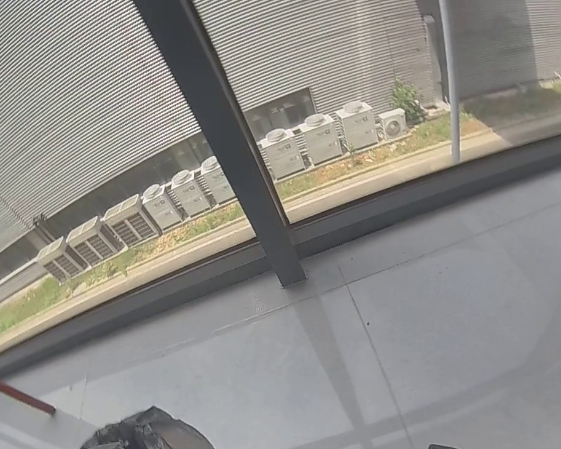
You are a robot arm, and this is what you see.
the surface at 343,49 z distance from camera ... 67.7 cm
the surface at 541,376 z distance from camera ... 42.4 cm
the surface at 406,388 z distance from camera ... 50.1 cm
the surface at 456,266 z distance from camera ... 66.6 cm
